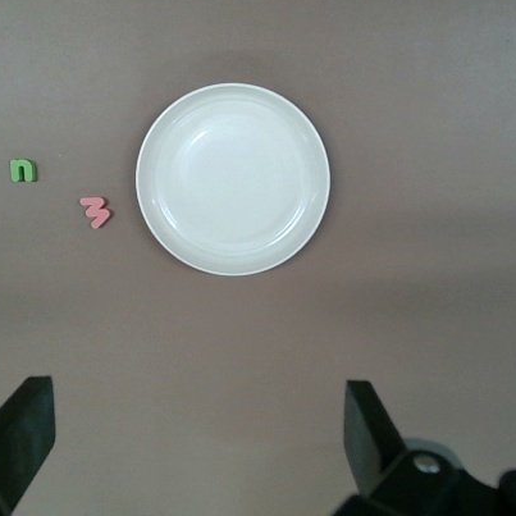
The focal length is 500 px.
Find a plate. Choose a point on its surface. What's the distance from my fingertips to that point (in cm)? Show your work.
Where the fingertips would meet: at (203, 391), depth: about 16.4 cm
Plate: at (231, 167), depth: about 52.4 cm
Forward = object depth - fingertip depth = 52.4 - 16.4 = 36.0 cm
Right of the fingertips: about 0.5 cm
Down from the fingertips: about -10.6 cm
Distance = sqrt(forward^2 + right^2 + down^2) = sqrt(36.0^2 + 0.5^2 + (-10.6)^2) = 37.5 cm
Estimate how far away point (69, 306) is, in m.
0.561
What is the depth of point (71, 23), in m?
0.507
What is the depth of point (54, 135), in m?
0.527
